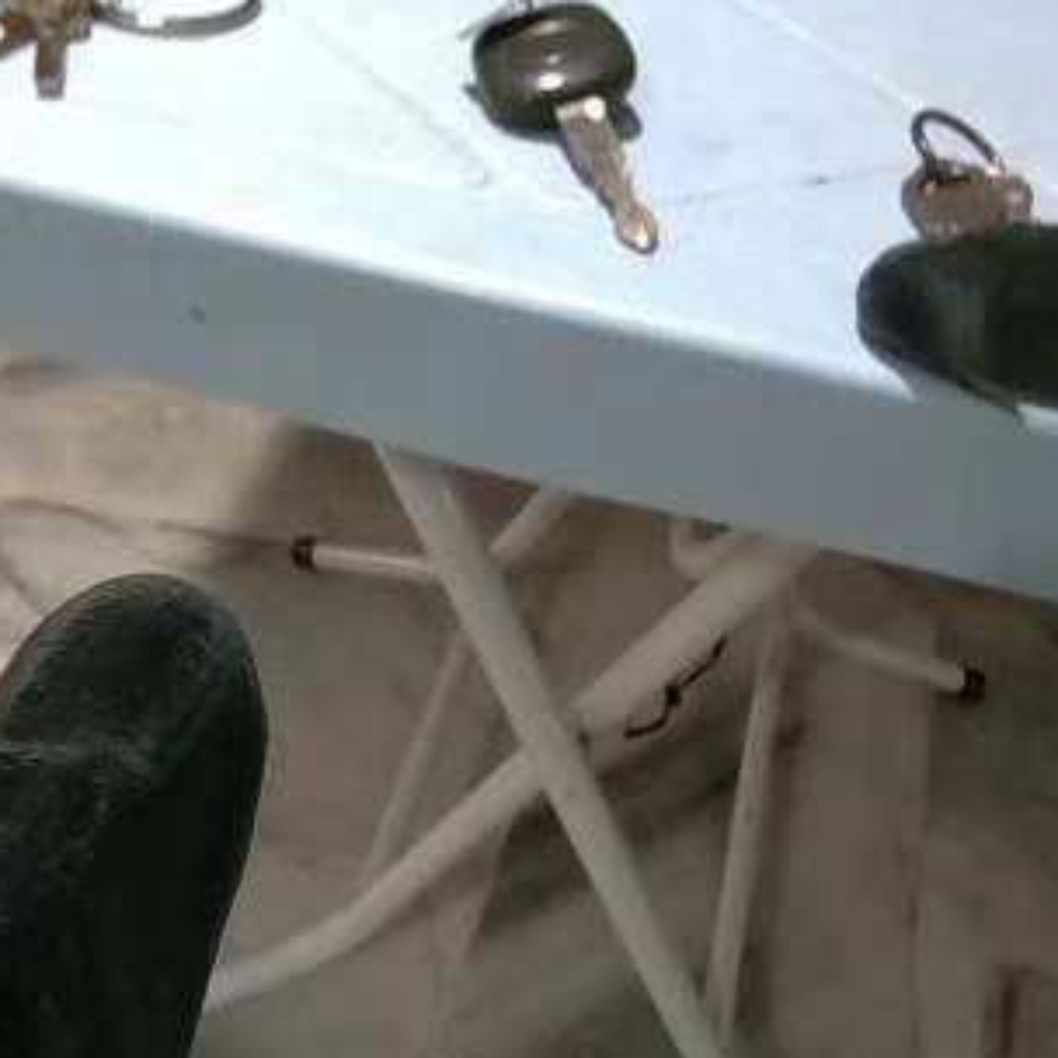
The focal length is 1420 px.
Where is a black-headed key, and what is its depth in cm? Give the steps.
Pixel: (551, 64)
Endpoints: (533, 131), (629, 45)
Apparent span = √((629 - 533)² + (131 - 45)²) = 129 px
Physical span ≈ 2.8 cm
Distance = focal length × physical span / apparent span = 1420 × 2.8 / 129 = 30.8 cm
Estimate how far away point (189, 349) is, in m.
0.276
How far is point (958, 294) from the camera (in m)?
0.235
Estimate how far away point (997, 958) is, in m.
0.969
